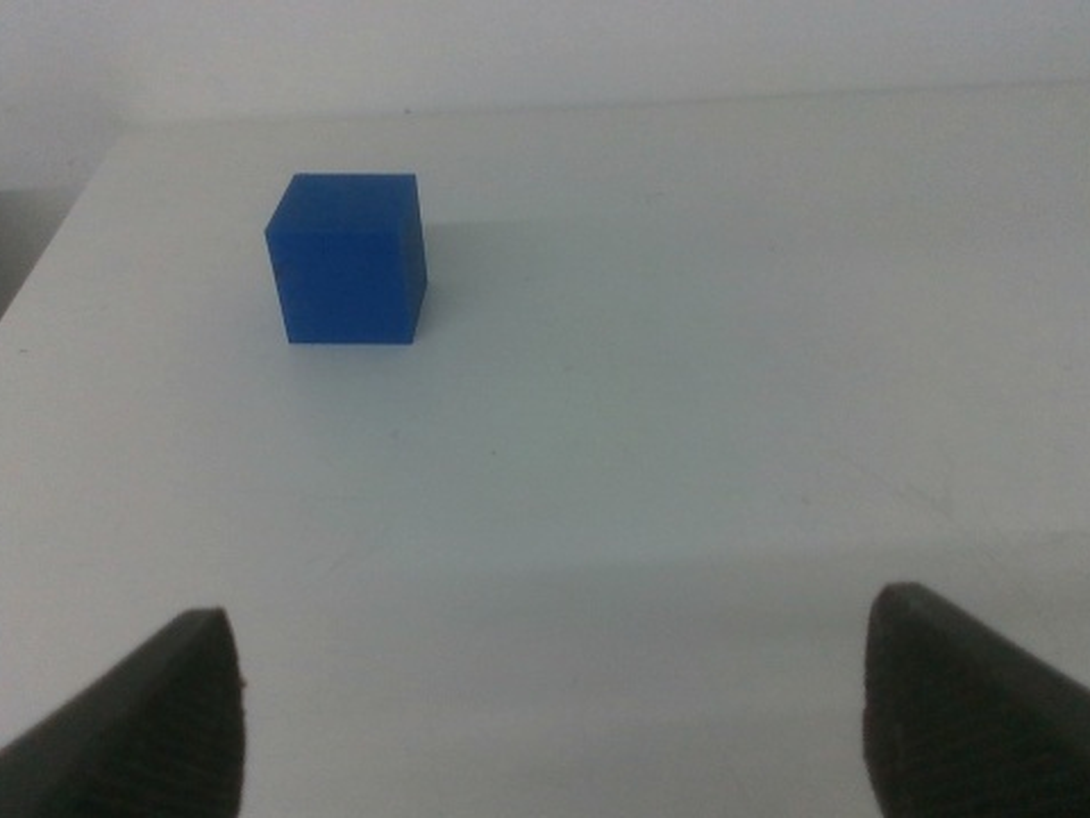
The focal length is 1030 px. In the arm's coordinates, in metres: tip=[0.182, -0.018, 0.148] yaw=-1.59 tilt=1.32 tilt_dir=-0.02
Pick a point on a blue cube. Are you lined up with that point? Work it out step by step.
Blue cube: pixel (350, 255)
Going straight down, the gripper lands: below the picture
Offset right in the picture ≈ -0.066 m
Offset up in the picture ≈ 0.255 m
Picture right, in the arm's axes = (cos(yaw), sin(yaw)) = (cos(-1.59), sin(-1.59)) = (-0.019, -1.000)
Picture up, in the arm's axes = (-sin(yaw), cos(yaw)) = (1.000, -0.019)
Move = offset right × picture right + offset up × picture up = -0.066 × (-0.019, -1.000) + 0.255 × (1.000, -0.019) = (0.256, 0.061) m
Goal = tip + move = (0.182, -0.018) + (0.256, 0.061) = (0.438, 0.043) m
Length of the move = √(0.256² + 0.061²) = 0.263 m
Lined up (within 0.02 m)? 0.263 ≥ 0.02, so no
